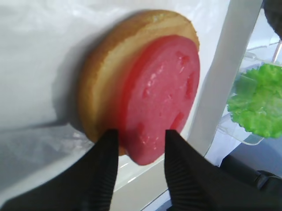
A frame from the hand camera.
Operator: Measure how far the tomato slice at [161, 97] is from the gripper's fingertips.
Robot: The fingertips are 3.0 cm from the tomato slice at [161, 97].
